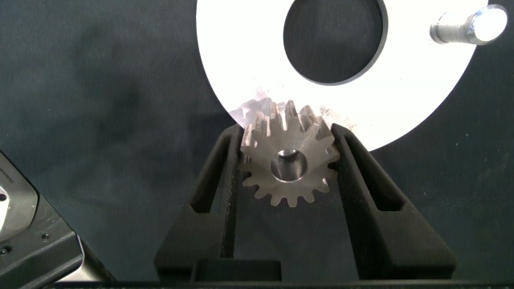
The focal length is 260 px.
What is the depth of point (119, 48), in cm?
14.5
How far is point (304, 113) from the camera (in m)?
0.128
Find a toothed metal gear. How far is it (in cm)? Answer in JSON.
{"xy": [287, 164], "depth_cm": 11.7}
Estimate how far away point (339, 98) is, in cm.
14.0
